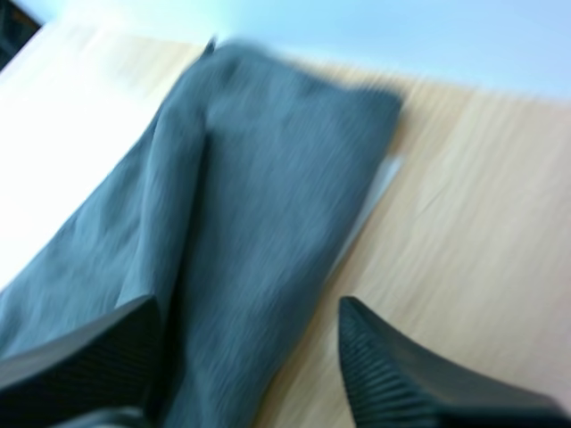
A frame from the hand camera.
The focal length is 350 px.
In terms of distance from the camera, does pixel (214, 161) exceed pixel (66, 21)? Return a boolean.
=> False
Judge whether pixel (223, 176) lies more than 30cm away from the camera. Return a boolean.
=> False
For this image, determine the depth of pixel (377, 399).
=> 8.1cm.
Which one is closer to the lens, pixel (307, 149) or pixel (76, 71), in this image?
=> Pixel (307, 149).
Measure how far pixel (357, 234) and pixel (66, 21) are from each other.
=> 53.8cm.
